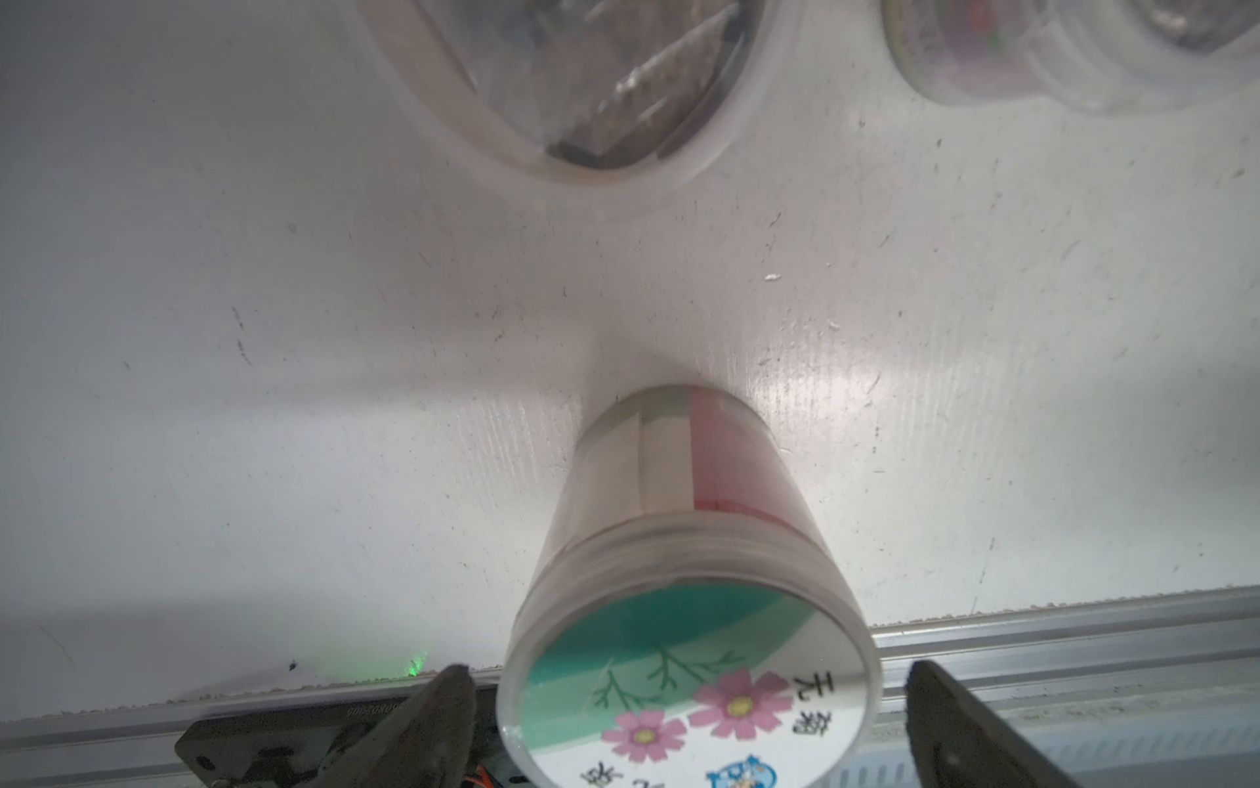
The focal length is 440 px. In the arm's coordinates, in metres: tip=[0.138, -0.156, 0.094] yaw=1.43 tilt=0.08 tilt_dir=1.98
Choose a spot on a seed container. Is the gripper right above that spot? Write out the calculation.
Seed container: at (688, 614)
Where the gripper would land: (665, 669)
Error right in the image ≈ 0.003 m
Error up in the image ≈ 0.020 m
Image right, in the arm's axes = (cos(yaw), sin(yaw)) = (cos(1.43), sin(1.43)) = (0.140, 0.990)
Image up, in the arm's axes = (-sin(yaw), cos(yaw)) = (-0.990, 0.140)
Move = error right × image right + error up × image up = 0.003 × (0.140, 0.990) + 0.020 × (-0.990, 0.140) = (-0.019, 0.006) m
Goal = tip + move = (0.138, -0.156) + (-0.019, 0.006) = (0.119, -0.150) m
Distance to move = √((-0.019)² + 0.006²) = 0.01992 m
Lined up (within 0.02 m)? 0.01992 < 0.02, so yes
